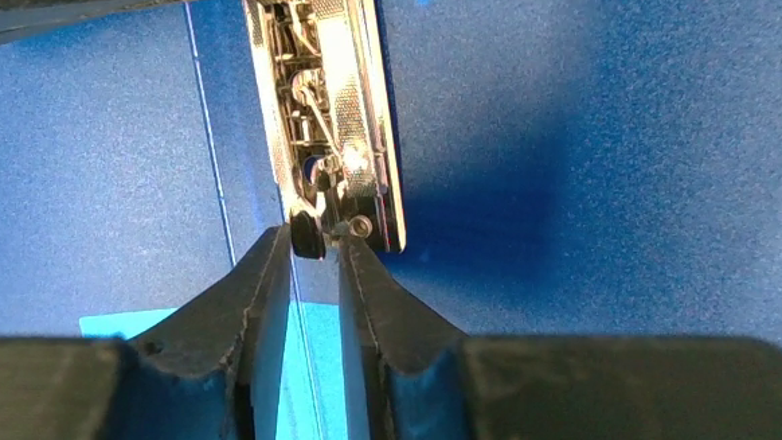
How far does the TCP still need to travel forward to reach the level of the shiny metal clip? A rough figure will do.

4 centimetres.

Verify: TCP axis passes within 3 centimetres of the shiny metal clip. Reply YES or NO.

NO.

